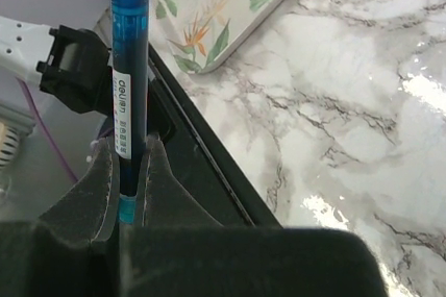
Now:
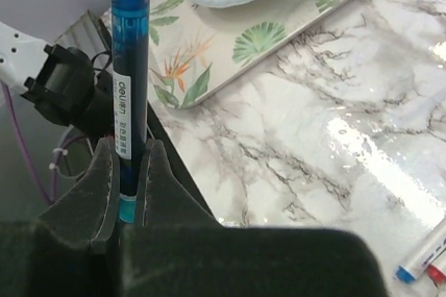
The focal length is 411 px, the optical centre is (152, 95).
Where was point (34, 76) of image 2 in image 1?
[45, 59]
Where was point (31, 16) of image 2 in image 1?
[56, 18]
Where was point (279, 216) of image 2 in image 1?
[317, 165]
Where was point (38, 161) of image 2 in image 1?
[74, 158]
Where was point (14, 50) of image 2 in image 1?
[19, 39]
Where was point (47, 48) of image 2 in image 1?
[52, 31]
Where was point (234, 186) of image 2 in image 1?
[266, 142]
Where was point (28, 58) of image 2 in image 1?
[35, 44]
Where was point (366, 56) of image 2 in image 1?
out of view
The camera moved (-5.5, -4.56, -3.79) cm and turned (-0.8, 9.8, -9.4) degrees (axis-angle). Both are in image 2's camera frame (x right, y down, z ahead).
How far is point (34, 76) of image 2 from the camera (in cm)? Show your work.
Same point in image 1: (45, 59)
Lens distortion: small
Without the rotation = (45, 59) rotated by (0.8, -9.8, 9.4) degrees = (-26, 27)
Parallax in x = -26 - 34 = -60 px
Pixels from centre = -26 - 152 = -178 px
Depth = (focal length * move right - pixels from centre * move ahead) / parallax = (411 * (-5.5) - (-178) * (-3.79)) / (-60) = (-2260.5 - 674.62) / (-60) = -2935.12 / (-60) = 48.9 cm
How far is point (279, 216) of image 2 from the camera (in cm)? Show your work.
Same point in image 1: (317, 165)
Lens distortion: small
Without the rotation = (317, 165) rotated by (0.8, -9.8, 9.4) degrees = (228, 175)
Parallax in x = 228 - 279 = -51 px
Pixels from centre = 228 - 152 = 76 px
Depth = (focal length * move right - pixels from centre * move ahead) / parallax = (411 * (-5.5) - 76 * (-3.79)) / (-51) = (-2260.5 - (-288.04)) / (-51) = -1972.46 / (-51) = 38.7 cm
